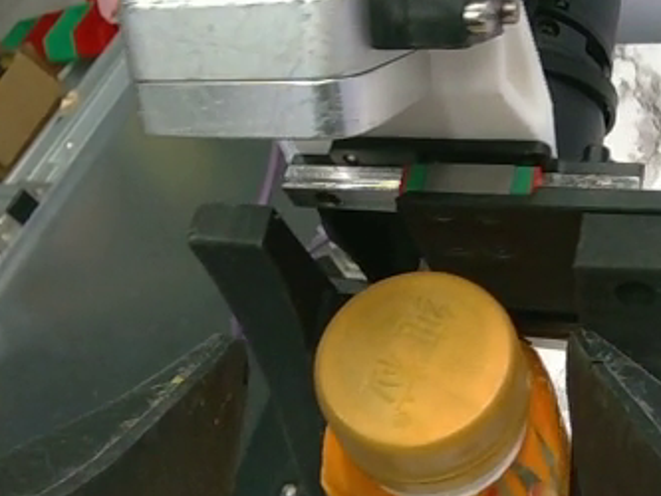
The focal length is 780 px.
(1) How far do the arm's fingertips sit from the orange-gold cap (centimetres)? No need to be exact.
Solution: 1 cm.
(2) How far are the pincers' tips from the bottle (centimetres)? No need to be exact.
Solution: 2 cm.
